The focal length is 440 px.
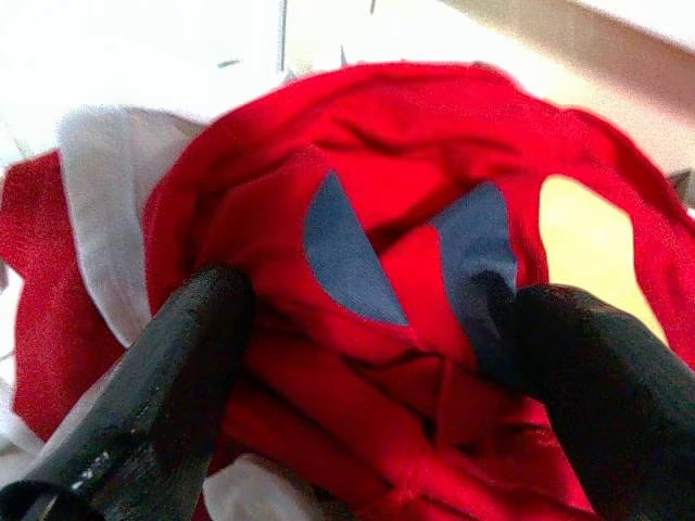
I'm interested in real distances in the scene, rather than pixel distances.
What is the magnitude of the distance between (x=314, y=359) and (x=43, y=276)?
82mm

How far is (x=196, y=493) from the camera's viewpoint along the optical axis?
0.070 meters

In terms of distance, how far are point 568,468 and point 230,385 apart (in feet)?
0.227

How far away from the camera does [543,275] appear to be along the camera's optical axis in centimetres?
11.1

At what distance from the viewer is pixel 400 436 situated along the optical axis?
85mm

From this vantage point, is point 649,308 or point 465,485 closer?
point 465,485

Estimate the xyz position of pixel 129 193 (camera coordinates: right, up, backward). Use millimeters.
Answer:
(-53, 15, -107)

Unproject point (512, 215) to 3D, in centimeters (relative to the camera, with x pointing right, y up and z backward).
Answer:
(4.1, 1.0, -11.1)

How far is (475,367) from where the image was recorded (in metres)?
0.097

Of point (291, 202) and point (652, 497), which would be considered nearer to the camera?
point (652, 497)

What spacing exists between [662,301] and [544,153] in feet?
0.176

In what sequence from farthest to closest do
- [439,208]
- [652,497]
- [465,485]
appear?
[439,208]
[465,485]
[652,497]

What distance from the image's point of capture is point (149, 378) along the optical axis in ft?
0.199

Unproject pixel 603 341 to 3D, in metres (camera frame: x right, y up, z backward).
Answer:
(0.042, -0.014, -0.072)

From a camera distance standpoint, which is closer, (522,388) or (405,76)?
(522,388)

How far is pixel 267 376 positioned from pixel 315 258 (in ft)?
0.086

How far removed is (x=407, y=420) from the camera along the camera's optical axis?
8.7 centimetres

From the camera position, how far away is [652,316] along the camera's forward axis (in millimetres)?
120

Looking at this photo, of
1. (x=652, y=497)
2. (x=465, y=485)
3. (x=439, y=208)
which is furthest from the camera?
(x=439, y=208)

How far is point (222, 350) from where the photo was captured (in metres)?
0.078

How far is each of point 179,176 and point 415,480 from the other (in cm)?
8.0

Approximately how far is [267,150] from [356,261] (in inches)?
1.49

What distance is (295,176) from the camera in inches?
3.59
